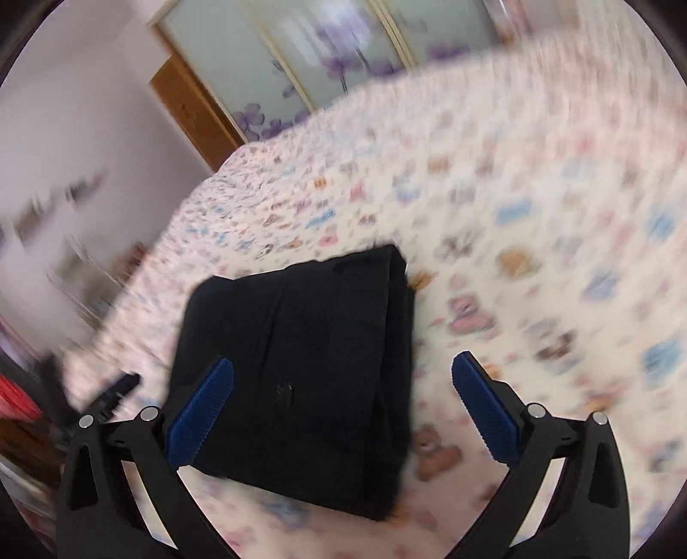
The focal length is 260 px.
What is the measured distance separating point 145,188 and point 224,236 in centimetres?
252.9

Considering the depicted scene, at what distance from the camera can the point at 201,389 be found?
0.080m

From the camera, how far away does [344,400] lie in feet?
0.539

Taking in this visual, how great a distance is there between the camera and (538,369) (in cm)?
13.0

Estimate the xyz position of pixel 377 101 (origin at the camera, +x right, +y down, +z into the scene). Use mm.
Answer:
(117, -628, 772)

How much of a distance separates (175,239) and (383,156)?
71.7 centimetres

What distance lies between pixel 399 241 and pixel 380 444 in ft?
0.642

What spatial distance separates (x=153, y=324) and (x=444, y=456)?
2.034 ft

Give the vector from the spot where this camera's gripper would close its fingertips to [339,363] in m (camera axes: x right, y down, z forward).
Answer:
(-0.004, 0.023, 0.054)

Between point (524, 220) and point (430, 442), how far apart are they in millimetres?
211

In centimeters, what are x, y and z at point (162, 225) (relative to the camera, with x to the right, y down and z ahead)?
(-191.5, -58.1, 226.8)

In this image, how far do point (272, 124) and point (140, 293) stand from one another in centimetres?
191.9

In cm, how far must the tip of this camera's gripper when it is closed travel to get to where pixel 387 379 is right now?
5.5

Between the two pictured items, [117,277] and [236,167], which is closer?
[236,167]

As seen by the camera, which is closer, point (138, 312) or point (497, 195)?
point (497, 195)

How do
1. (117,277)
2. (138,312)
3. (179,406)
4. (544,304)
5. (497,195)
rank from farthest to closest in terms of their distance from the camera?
(117,277), (138,312), (497,195), (544,304), (179,406)

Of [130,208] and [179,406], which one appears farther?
[130,208]

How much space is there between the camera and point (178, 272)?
0.575m

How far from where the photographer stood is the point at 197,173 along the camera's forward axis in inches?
109.05

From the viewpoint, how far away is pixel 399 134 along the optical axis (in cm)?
45.9

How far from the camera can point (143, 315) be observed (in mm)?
543

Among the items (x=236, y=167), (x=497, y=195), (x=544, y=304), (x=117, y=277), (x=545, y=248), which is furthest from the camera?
(x=117, y=277)

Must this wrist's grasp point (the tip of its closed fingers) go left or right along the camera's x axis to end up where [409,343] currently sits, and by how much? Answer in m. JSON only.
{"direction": "right", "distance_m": 0.047}

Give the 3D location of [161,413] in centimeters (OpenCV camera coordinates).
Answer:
(-5.8, 4.2, 6.2)

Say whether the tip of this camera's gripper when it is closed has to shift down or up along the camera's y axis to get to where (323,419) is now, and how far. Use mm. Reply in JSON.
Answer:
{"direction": "down", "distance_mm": 58}

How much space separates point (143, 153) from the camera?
203.6 cm

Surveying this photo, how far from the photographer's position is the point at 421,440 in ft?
0.470
